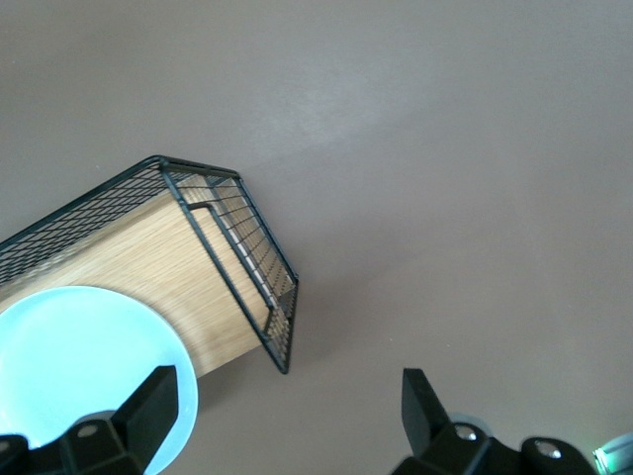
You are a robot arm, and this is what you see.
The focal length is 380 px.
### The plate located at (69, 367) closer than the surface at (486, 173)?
Yes

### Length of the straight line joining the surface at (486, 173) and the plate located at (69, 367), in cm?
They're about 48.9 cm apart.

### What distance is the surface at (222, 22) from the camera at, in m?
0.443 m, roughly.

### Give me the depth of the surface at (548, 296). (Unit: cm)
50.2 cm, roughly.

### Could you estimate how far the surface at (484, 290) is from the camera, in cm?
Maybe 49.8 cm.

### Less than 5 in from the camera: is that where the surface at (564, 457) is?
Yes

